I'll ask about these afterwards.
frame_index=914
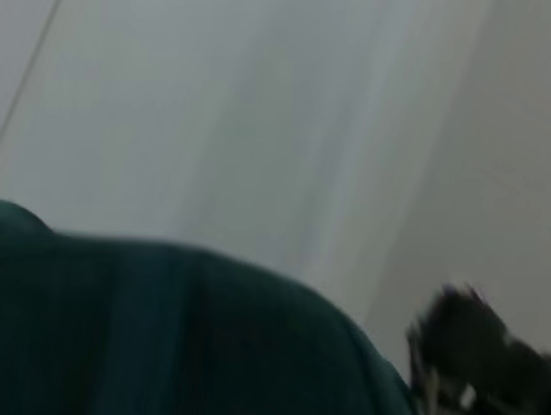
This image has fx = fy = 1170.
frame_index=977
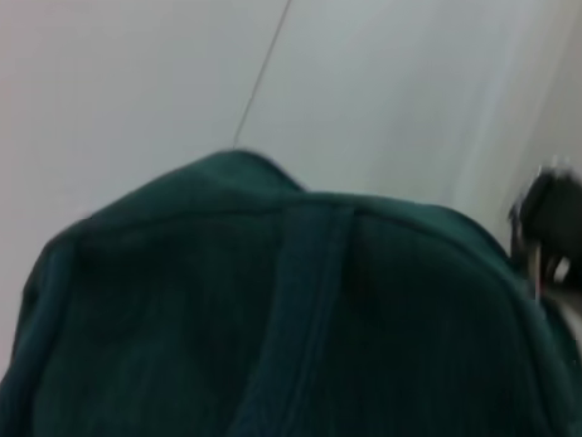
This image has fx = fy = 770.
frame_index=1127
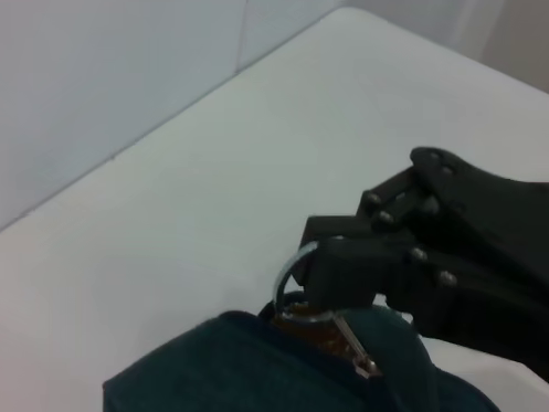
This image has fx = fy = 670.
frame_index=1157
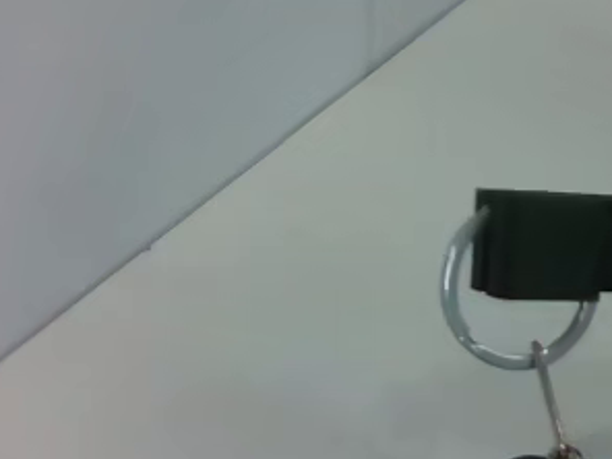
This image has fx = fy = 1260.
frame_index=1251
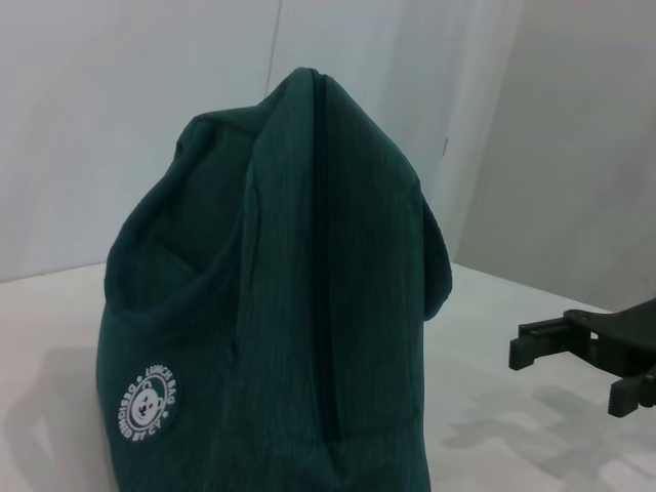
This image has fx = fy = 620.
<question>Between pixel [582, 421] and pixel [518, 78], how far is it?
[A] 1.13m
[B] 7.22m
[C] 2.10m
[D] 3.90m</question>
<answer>A</answer>
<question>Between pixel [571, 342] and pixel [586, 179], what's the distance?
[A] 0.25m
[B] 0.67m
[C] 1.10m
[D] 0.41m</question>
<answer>C</answer>
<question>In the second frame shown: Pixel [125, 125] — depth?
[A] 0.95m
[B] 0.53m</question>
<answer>B</answer>
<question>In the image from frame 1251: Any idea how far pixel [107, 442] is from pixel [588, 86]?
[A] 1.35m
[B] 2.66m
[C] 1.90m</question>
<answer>A</answer>
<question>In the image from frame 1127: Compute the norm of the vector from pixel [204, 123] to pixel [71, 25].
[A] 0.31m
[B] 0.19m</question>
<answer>B</answer>
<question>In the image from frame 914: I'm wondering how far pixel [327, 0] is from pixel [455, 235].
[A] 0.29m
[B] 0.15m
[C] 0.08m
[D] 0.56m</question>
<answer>D</answer>
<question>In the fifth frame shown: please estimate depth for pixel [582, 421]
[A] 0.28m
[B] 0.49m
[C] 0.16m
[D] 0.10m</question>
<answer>B</answer>
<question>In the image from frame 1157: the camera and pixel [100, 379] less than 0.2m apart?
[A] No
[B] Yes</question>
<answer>A</answer>
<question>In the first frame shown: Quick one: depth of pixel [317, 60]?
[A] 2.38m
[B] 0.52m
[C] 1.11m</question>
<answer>C</answer>
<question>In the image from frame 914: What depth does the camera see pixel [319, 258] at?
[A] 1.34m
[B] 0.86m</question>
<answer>A</answer>
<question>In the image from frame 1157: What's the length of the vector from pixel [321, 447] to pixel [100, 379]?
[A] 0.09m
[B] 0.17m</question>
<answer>A</answer>
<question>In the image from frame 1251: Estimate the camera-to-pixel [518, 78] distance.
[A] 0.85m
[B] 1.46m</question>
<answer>B</answer>
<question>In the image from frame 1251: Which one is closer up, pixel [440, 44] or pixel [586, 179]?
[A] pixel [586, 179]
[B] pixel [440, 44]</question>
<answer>B</answer>
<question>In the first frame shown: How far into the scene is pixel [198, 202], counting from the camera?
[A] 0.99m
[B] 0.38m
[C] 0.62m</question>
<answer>A</answer>
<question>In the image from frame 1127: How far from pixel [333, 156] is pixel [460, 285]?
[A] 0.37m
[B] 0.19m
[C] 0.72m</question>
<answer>A</answer>
